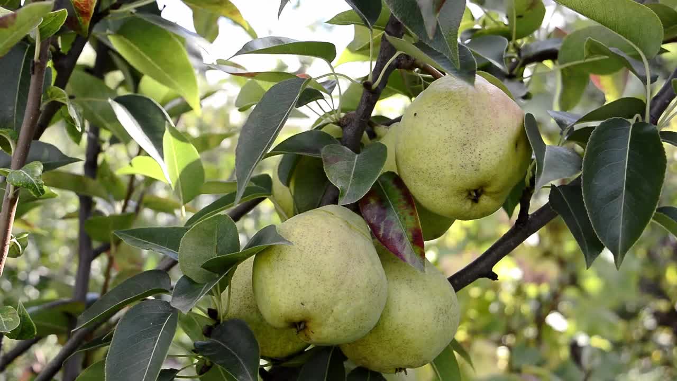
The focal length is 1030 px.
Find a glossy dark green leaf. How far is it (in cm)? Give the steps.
Location: (623, 181)
Edge pixels: (616, 265), (627, 120)
Size in the image = √((627 − 616)² + (265 − 120)²) = 145 px
Physical size ≈ 7.7 cm
Depth = focal length × physical size ÷ size in the image = 1030 × 7.7 ÷ 145 = 54.7 cm
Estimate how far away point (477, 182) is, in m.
0.555
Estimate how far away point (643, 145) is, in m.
0.553
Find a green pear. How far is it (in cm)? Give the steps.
Location: (461, 147)
Edge pixels: (459, 219), (464, 82)
Size in the image = √((464 − 459)² + (219 − 82)²) = 137 px
Physical size ≈ 7.5 cm
Depth = focal length × physical size ÷ size in the image = 1030 × 7.5 ÷ 137 = 56.4 cm
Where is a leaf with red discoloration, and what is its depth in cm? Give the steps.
Location: (394, 219)
Edge pixels: (377, 180), (420, 270)
Size in the image = √((420 − 377)² + (270 − 180)²) = 100 px
Physical size ≈ 5.6 cm
Depth = focal length × physical size ÷ size in the image = 1030 × 5.6 ÷ 100 = 57.7 cm
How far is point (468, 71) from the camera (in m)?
0.535
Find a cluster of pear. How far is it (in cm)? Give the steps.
Location: (364, 273)
Edge pixels: (279, 356), (510, 98)
Size in the image = √((510 − 279)² + (356 − 98)²) = 346 px
Physical size ≈ 18.8 cm
Depth = focal length × physical size ÷ size in the image = 1030 × 18.8 ÷ 346 = 56.0 cm
